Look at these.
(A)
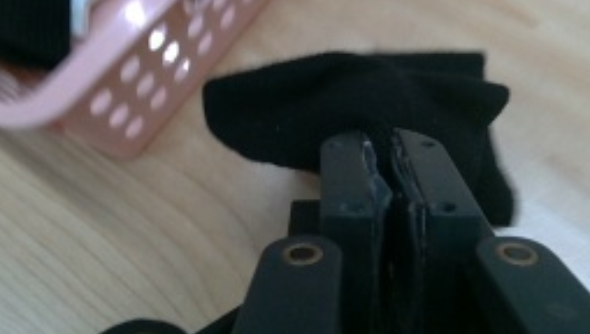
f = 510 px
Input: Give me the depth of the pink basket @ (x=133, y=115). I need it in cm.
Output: 20.0 centimeters
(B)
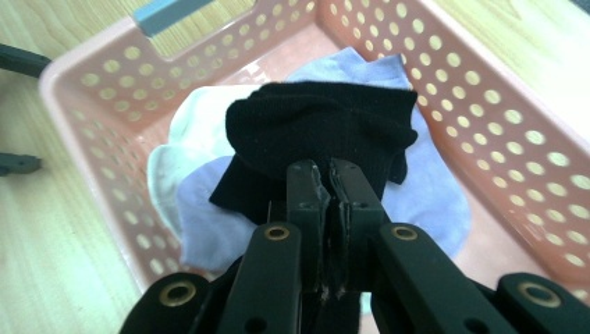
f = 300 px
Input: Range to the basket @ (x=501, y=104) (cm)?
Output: 16.5 centimeters
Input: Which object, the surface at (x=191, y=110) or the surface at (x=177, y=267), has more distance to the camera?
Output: the surface at (x=191, y=110)
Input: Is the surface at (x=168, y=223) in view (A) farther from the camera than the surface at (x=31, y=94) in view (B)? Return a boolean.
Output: false
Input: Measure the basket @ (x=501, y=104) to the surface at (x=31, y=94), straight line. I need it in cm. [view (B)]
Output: 36.6 centimeters
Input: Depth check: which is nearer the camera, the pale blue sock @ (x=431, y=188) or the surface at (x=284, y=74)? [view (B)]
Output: the pale blue sock @ (x=431, y=188)
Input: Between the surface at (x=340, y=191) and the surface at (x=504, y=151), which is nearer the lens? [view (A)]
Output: the surface at (x=340, y=191)
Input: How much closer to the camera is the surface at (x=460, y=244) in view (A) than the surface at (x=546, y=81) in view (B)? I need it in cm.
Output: 16.5 centimeters
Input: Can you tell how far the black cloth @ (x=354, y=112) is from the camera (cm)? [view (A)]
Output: 14.1 centimeters
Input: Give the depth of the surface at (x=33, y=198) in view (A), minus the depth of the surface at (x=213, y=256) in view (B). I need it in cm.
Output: 4.6 centimeters
